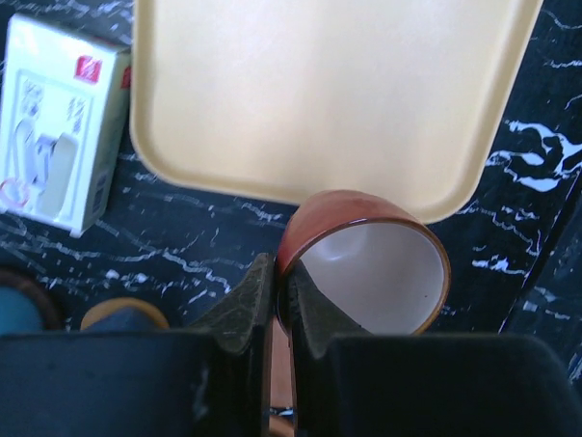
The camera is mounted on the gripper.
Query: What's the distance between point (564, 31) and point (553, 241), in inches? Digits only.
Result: 5.5
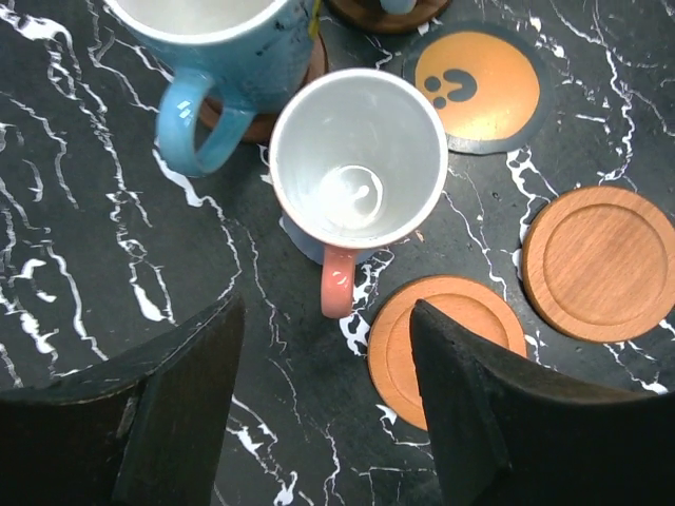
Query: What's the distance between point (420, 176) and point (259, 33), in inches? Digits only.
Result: 3.4
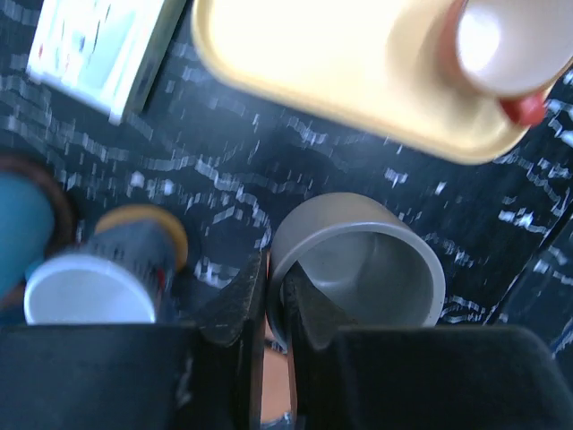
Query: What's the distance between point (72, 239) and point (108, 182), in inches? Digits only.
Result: 2.2
